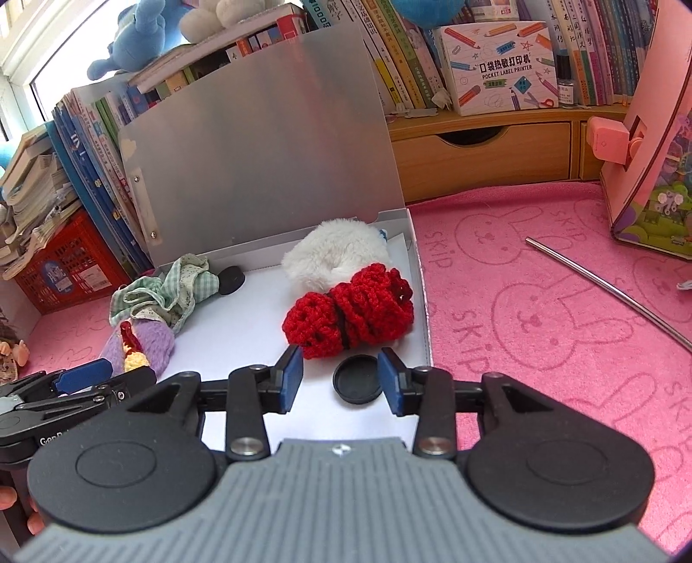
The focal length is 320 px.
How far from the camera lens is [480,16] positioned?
21.9 centimetres

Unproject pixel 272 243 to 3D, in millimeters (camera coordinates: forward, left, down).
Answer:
(312, 70, -32)

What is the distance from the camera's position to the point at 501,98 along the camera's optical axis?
0.846ft

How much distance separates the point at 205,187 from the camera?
32.2cm

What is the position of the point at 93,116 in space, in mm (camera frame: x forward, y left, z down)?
(277, 317, -202)

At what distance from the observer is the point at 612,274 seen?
0.633 ft

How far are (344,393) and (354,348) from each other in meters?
0.036

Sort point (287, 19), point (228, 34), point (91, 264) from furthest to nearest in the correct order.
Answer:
point (91, 264), point (228, 34), point (287, 19)

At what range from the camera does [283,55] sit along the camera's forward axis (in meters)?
0.249

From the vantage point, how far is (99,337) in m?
0.336

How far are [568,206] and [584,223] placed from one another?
1.23 inches

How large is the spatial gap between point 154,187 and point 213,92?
134mm

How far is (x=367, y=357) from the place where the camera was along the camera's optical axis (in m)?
0.204

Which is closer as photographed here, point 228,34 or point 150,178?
point 228,34

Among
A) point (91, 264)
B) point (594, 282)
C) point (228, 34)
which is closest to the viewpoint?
point (594, 282)

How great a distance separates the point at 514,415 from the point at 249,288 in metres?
0.284

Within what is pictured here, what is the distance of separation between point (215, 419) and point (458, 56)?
1.223 ft

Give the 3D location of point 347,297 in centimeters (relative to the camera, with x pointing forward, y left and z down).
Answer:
(19.9, -0.3, 1.3)

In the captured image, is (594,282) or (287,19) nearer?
(594,282)

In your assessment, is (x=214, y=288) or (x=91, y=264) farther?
(x=91, y=264)

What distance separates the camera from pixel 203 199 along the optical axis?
0.328m

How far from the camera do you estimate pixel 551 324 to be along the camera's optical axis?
187 mm

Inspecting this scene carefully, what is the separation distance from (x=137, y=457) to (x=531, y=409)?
0.092 metres
